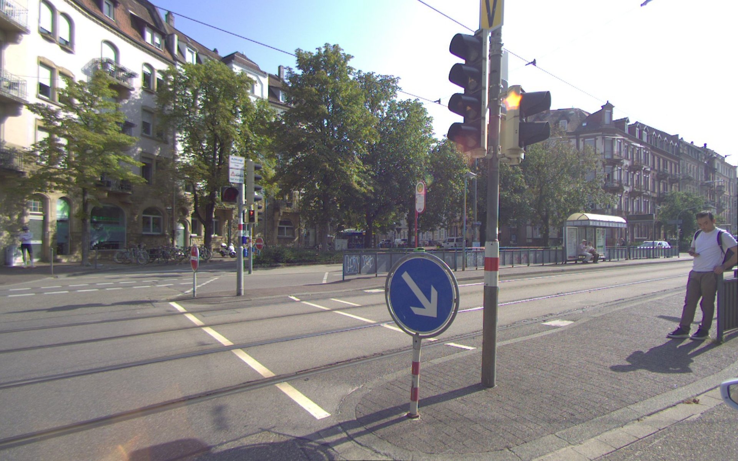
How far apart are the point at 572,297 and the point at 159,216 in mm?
30063

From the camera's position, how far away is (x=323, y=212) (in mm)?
23356

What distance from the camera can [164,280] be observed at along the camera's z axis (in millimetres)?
12914

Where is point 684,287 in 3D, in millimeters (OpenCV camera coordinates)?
(4431, 743, 5357)

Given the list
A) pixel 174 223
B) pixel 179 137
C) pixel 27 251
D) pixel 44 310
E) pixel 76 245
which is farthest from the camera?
pixel 174 223

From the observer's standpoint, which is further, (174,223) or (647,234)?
(647,234)

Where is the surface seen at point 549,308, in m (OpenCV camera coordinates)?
(3.65, 1.48, 7.77)

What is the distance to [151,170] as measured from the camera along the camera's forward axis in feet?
84.0

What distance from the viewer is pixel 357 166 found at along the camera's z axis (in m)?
24.2

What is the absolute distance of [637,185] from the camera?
2252 inches

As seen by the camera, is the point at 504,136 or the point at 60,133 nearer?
the point at 504,136

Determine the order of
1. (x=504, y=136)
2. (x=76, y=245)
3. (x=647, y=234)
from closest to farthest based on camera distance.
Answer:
(x=504, y=136)
(x=76, y=245)
(x=647, y=234)

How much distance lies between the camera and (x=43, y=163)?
18.6 m

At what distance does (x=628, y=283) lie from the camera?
12.2 m

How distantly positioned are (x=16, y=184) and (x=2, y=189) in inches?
84.8

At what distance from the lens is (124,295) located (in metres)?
9.36

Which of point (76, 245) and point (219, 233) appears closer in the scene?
point (76, 245)

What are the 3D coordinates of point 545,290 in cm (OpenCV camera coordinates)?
(477, 152, 1039)

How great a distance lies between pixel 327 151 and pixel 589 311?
1749cm

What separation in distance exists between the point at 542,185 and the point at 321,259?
91.1ft

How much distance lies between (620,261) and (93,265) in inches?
1111

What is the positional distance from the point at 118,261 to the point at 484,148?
23.2m

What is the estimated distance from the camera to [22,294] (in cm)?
948
